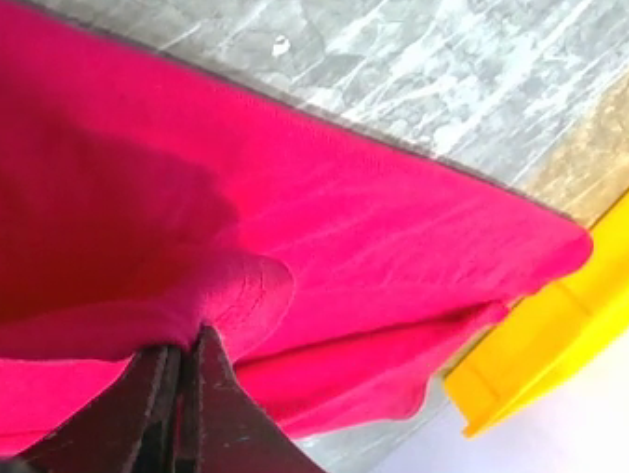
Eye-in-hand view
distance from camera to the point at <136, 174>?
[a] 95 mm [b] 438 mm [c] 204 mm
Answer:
[c] 204 mm
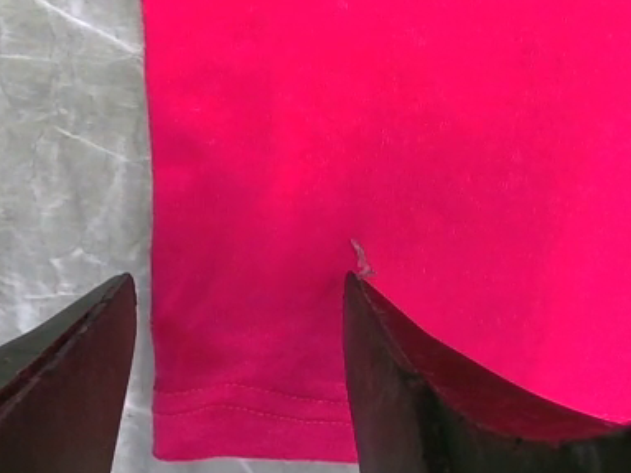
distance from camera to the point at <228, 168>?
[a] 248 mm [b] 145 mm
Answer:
[b] 145 mm
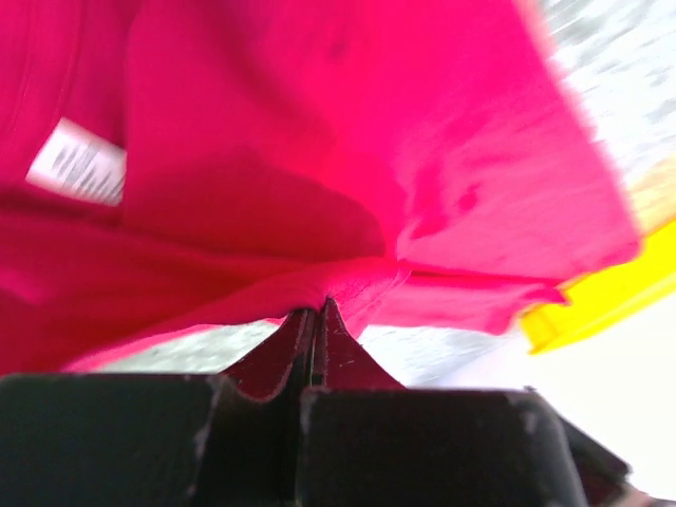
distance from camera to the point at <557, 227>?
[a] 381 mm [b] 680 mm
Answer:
[a] 381 mm
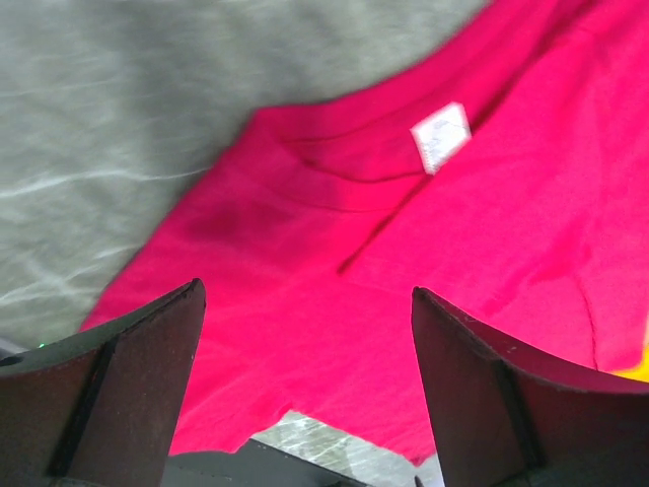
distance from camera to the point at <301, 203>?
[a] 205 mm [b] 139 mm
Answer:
[a] 205 mm
